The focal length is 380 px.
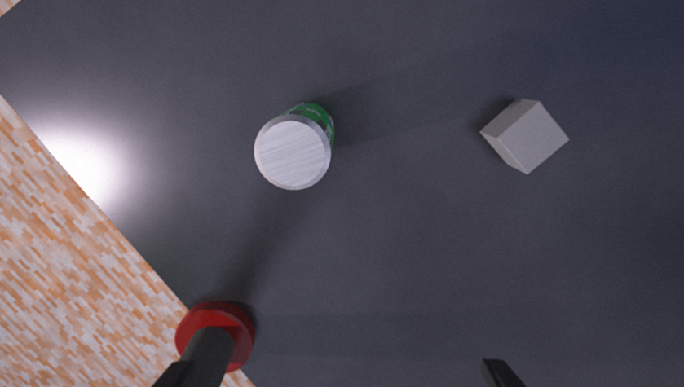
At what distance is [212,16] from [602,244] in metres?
0.475

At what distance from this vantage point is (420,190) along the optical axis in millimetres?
407

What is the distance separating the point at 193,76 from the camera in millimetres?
374

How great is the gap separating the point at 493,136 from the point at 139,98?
0.345 metres

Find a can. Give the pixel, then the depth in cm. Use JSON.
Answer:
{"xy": [296, 147], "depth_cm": 25.9}

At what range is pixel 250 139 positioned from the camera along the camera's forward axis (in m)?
0.392

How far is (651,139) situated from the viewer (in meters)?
0.391

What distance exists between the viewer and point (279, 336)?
1.512ft

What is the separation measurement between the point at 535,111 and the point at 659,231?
0.754 ft

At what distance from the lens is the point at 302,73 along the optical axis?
373 mm

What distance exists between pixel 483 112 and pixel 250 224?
272 millimetres

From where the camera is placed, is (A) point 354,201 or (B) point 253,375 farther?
(B) point 253,375

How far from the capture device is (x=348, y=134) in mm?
390

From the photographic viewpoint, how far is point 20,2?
1.164 feet

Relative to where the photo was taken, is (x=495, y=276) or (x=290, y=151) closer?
(x=290, y=151)

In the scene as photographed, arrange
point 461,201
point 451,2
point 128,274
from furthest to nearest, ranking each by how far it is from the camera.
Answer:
point 128,274 > point 461,201 > point 451,2

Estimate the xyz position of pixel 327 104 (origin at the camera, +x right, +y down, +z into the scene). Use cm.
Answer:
(-1.5, -8.9, 38.1)

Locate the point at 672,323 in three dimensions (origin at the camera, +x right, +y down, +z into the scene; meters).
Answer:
(0.396, 0.155, 0.455)

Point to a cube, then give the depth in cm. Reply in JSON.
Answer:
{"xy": [524, 134], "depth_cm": 34.3}
